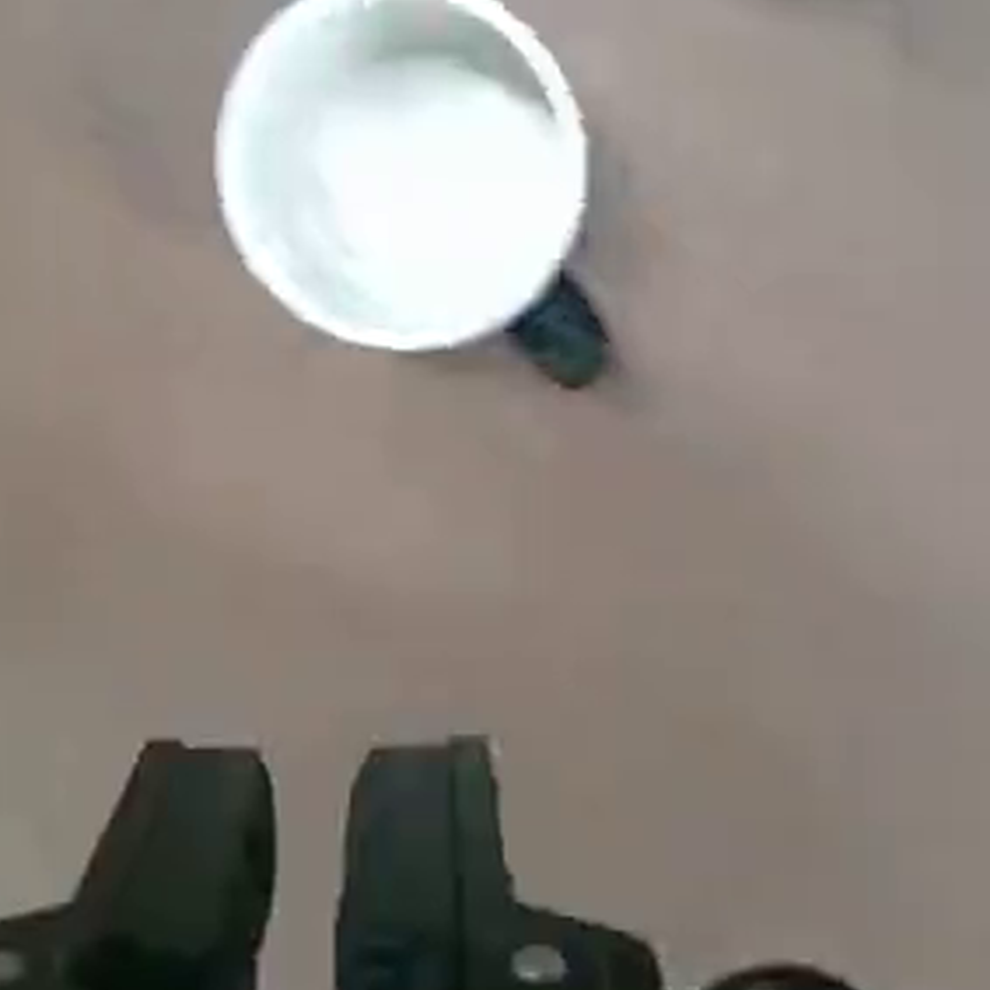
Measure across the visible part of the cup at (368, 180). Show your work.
Physical size ~ 9.5 cm
Opposite edges: (218, 180), (585, 180)
Apparent size = 585 - 218 = 367 px
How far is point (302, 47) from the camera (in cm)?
36.1
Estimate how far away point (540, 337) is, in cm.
40.1
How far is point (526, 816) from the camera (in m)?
0.466
